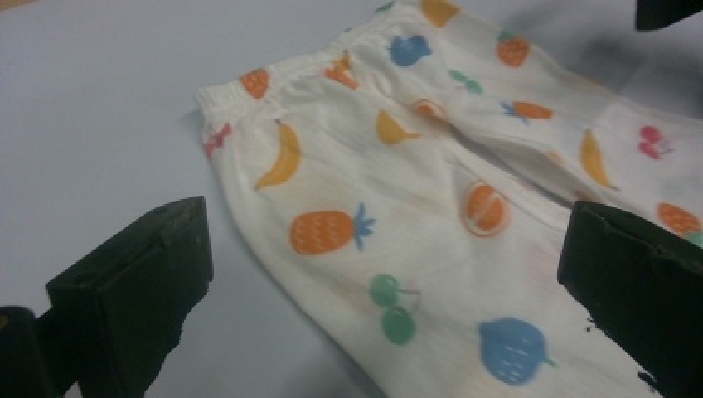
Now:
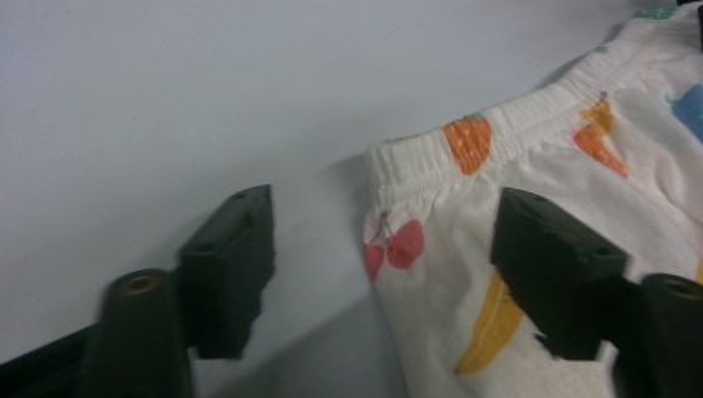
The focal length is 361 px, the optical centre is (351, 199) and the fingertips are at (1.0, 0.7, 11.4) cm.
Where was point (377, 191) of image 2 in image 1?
[202, 112]
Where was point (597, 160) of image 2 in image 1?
[338, 81]
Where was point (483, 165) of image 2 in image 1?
[266, 93]
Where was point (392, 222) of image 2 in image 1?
[215, 127]
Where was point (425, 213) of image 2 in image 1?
[235, 121]
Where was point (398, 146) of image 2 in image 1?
[211, 88]
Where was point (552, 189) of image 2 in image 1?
[308, 98]
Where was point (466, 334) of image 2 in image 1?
[262, 171]
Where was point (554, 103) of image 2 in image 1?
[312, 58]
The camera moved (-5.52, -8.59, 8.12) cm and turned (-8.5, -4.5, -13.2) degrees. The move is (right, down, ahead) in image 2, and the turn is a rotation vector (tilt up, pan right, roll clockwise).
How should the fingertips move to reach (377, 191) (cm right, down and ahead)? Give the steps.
Match in image 1: (202, 112)
Lens distortion: small
Without the rotation = (202, 112) rotated by (8.5, 4.5, 13.2) degrees = (257, 26)
Disparity in y = 26 − 191 = -165 px
Pixels from centre = 26 − 199 = -173 px
Depth = (focal length × move down − pixels from centre × move ahead) ÷ disparity = (361 × (-8.59) − (-173) × 8.12) ÷ (-165) = (-3100.99 − (-1404.76)) ÷ (-165) = -1696.23 ÷ (-165) = 10.3 cm
Right of the camera = (x − centre x) × depth ÷ focal length = (377 − 351) × 10.3 ÷ 361 = 0.7 cm
Down from the camera = (y − centre y) × depth ÷ focal length = (191 − 199) × 10.3 ÷ 361 = -0.2 cm
Offset = (right, down, depth) − fingertips = (0.7, -0.2, 10.3) − (1.0, 0.7, 11.4) = (-0.3, -0.9, -1.1) cm
Would closing now pinch that exact spot? maybe
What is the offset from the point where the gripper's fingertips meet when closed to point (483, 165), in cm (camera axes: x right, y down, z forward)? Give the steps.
Match in image 1: (266, 93)
Lens distortion: small
Without the rotation = (266, 93) rotated by (8.5, 4.5, 13.2) degrees = (325, 19)
Disparity in x = 325 − 483 = -158 px
Pixels from centre = 325 − 351 = -26 px
Depth = (focal length × move right − pixels from centre × move ahead) ÷ disparity = (361 × (-5.52) − (-26) × 8.12) ÷ (-158) = (-1992.72 − (-211.12)) ÷ (-158) = -1781.6 ÷ (-158) = 11.3 cm
Right of the camera = (x − centre x) × depth ÷ focal length = (483 − 351) × 11.3 ÷ 361 = 4.1 cm
Down from the camera = (y − centre y) × depth ÷ focal length = (165 − 199) × 11.3 ÷ 361 = -1.1 cm
Offset = (right, down, depth) − fingertips = (4.1, -1.1, 11.3) − (1.0, 0.7, 11.4) = (3.1, -1.8, -0.1) cm
Would closing now pinch that exact spot? maybe
